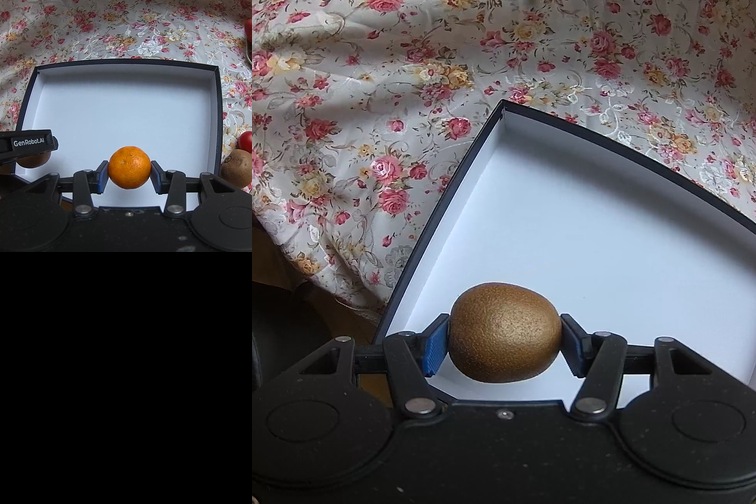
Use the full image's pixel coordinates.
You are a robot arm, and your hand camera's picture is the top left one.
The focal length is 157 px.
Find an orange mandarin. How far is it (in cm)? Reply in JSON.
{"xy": [129, 170], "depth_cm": 10.8}
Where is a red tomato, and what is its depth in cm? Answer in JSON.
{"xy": [249, 142], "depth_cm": 16.6}
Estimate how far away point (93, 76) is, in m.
0.255
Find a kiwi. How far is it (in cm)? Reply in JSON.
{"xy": [33, 161], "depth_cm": 16.2}
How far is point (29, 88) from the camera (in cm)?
24.8
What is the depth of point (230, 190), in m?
0.064
